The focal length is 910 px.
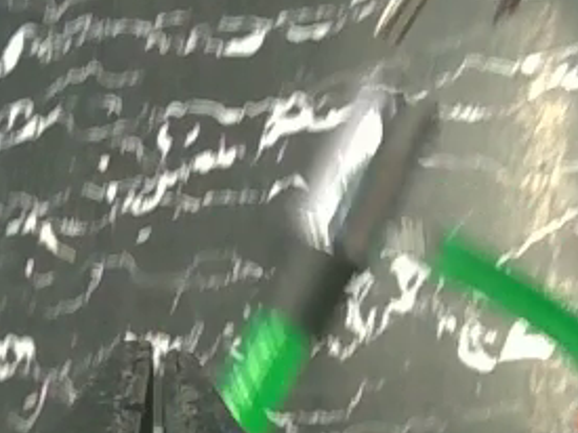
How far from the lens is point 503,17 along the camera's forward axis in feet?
1.627

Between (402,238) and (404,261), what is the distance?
1.3cm

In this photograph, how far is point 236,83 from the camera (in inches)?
21.98

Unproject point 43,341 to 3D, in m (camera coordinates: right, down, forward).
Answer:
(-0.166, 0.084, 0.594)

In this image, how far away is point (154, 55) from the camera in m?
0.587

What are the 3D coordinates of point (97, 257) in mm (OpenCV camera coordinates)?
(-126, 27, 584)

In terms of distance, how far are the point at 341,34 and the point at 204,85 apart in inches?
3.59

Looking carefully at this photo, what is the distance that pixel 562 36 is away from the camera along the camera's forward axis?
48.3cm

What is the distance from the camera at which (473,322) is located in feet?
1.575

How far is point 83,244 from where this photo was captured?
0.591m

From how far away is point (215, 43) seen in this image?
0.569 m

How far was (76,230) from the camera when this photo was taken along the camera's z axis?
59.5 centimetres

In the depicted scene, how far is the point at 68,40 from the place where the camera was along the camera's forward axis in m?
0.619

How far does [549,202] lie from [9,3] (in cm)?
40.2

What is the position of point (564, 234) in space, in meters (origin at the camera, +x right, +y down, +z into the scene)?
(0.133, 0.009, 0.469)

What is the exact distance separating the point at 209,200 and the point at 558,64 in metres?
0.208

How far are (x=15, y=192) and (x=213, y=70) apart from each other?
17.0cm
